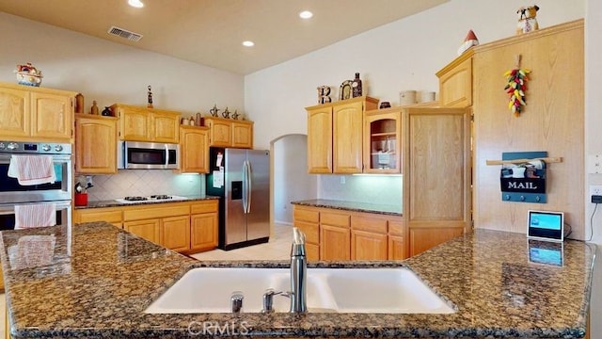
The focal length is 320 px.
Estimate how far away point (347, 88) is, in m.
4.336
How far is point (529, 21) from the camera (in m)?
2.207
